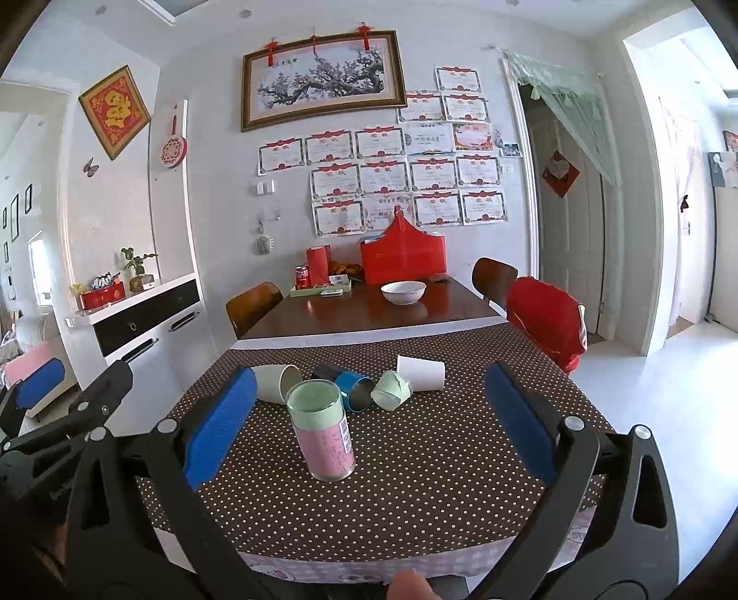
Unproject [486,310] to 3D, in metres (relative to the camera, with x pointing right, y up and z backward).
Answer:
(0.392, -0.083, -0.904)

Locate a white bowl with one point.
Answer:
(402,292)

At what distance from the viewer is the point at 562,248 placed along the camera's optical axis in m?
2.16

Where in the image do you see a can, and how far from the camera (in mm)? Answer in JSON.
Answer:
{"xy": [303, 277], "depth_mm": 1459}

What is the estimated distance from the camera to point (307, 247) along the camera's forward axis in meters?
1.62

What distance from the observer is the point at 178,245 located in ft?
5.19

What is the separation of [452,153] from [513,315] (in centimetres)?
102.1

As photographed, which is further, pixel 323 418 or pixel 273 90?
pixel 273 90

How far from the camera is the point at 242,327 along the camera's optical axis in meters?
1.07

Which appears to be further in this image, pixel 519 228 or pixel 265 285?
pixel 519 228

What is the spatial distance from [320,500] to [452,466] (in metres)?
0.19

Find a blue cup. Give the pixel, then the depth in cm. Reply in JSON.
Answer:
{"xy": [353, 390], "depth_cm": 46.2}

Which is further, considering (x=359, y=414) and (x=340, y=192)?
(x=340, y=192)

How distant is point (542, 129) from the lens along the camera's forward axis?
6.559ft

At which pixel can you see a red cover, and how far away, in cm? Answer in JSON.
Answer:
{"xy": [546, 319], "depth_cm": 74.9}

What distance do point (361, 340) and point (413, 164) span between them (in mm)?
1130

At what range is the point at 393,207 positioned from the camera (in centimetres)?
155.9

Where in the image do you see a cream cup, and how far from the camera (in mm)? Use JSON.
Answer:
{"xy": [276, 382], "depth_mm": 483}

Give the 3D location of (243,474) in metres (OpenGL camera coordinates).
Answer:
(-0.191, -0.285, -0.329)

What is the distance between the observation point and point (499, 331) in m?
0.73

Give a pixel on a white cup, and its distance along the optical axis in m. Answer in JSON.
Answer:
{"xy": [421, 373], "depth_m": 0.494}

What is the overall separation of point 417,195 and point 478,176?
39.5 cm

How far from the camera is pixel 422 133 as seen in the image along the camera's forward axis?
1.45 m
